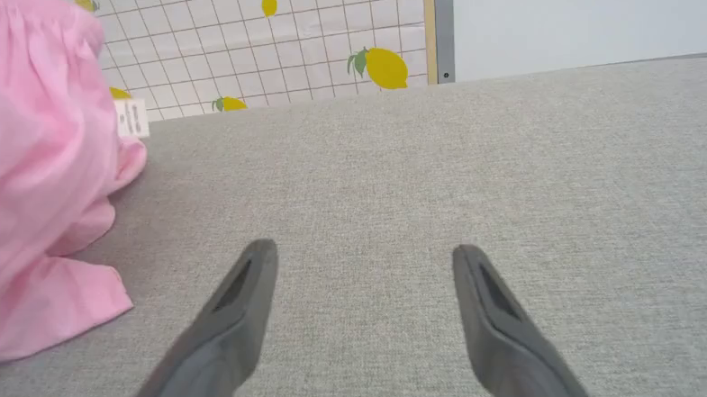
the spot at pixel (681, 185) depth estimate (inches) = 9.2
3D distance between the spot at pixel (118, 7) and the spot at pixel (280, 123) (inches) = 26.5
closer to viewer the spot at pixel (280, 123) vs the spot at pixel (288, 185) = spot at pixel (288, 185)
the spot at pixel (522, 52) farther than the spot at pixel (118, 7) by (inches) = 6.8
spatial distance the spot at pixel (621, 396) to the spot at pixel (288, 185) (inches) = 8.1
